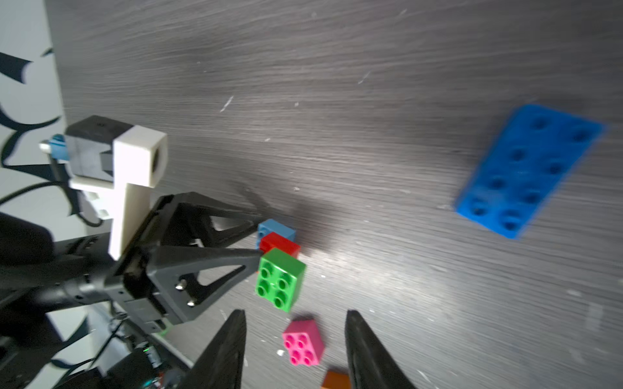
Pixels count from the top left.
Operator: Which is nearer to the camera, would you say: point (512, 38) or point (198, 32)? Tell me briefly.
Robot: Going with point (512, 38).
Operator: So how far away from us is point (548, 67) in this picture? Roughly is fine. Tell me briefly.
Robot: I'd estimate 5 in.
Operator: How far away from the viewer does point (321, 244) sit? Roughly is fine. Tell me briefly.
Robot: Close to 8 in.
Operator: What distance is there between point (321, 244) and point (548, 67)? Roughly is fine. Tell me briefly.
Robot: Looks like 7 in.
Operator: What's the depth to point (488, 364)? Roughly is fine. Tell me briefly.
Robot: I'd estimate 6 in.
